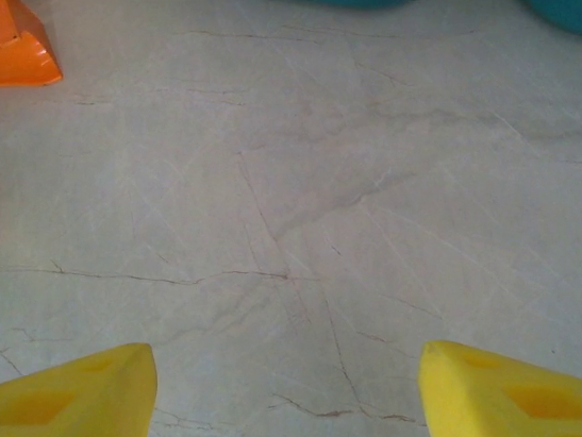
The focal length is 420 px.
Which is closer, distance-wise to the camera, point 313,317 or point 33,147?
point 313,317

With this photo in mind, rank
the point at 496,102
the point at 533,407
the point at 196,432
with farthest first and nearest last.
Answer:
the point at 496,102 > the point at 196,432 > the point at 533,407

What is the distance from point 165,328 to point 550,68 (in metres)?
0.198

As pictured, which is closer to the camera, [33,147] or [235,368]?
[235,368]

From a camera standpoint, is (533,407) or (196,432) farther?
(196,432)

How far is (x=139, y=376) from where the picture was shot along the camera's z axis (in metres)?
0.084

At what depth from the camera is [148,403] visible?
3.53 inches

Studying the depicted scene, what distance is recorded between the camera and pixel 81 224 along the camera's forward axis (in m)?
0.181

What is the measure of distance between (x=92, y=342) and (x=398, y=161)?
0.483ft

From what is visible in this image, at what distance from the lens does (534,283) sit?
0.162 m

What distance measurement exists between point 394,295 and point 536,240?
60mm

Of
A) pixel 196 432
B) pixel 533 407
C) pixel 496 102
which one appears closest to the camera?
pixel 533 407

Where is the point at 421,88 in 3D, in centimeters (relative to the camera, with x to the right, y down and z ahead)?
(5.8, -5.8, 18.4)

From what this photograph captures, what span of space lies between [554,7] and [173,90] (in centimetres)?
16.9

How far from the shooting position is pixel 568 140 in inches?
6.87

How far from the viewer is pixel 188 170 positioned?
7.20 inches

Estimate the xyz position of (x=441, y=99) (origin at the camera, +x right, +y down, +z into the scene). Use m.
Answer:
(0.066, -0.052, 0.183)

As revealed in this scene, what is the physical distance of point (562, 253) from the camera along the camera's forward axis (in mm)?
164

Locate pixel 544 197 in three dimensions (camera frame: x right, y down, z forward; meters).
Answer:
(0.102, -0.009, 0.170)

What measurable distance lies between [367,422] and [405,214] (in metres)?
0.081

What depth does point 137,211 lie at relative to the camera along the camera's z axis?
180 mm

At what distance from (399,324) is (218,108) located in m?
0.121

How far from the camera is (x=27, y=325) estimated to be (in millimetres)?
172
